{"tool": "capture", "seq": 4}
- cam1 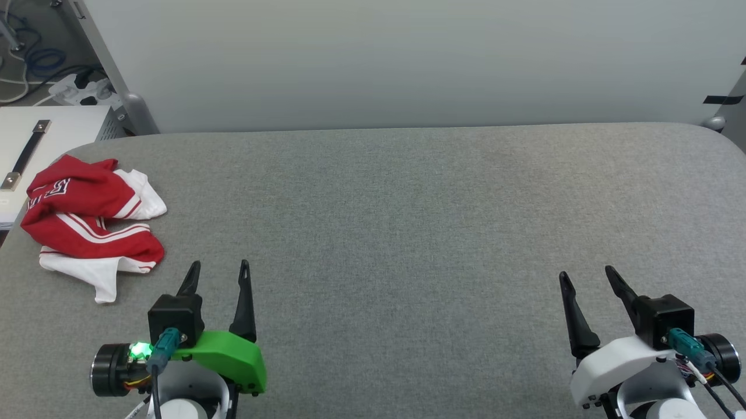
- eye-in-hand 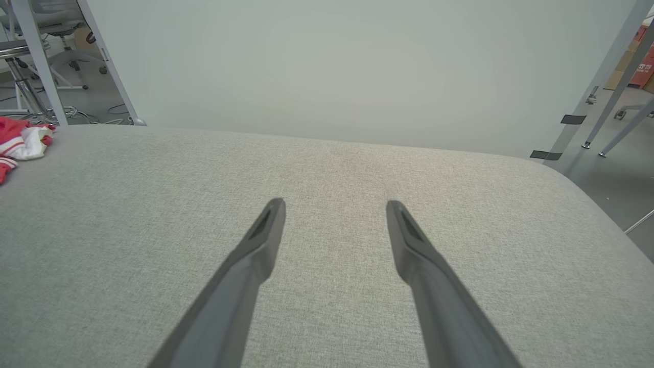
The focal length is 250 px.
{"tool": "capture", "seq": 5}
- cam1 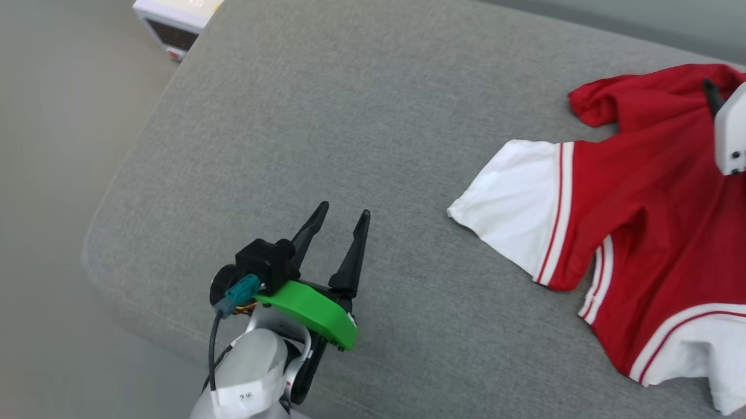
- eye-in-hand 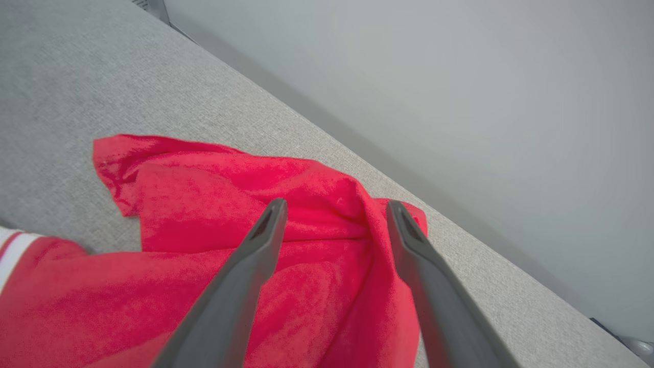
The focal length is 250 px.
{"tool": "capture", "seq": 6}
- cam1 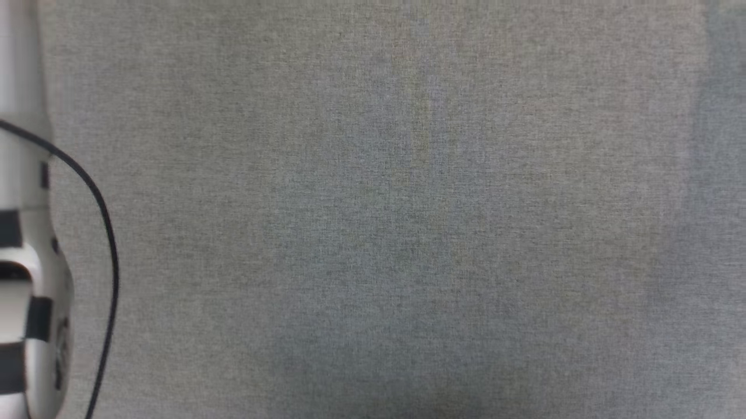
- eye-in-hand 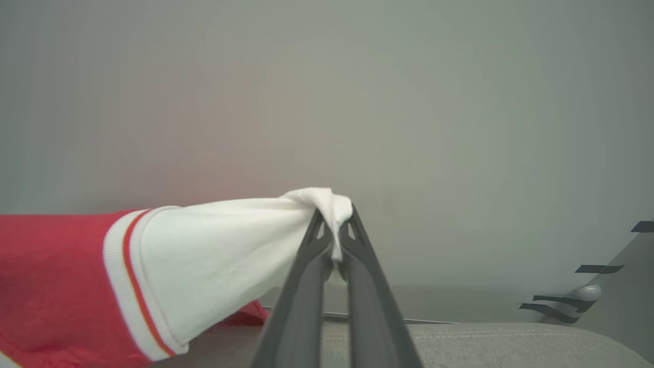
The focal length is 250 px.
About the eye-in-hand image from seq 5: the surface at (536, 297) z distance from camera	23.7 cm
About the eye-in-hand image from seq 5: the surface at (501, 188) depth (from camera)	34.5 cm
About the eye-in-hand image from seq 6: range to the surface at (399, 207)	31.7 cm
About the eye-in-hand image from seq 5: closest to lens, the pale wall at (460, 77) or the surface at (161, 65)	the surface at (161, 65)
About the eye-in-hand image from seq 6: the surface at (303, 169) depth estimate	29.5 cm
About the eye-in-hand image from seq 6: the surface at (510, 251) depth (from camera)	34.6 cm
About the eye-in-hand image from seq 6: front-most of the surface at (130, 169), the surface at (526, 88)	the surface at (526, 88)
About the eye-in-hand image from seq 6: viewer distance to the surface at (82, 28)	22.0 cm
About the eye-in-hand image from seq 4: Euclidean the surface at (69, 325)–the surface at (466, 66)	70.1 cm
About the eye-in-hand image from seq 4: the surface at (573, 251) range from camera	26.7 cm
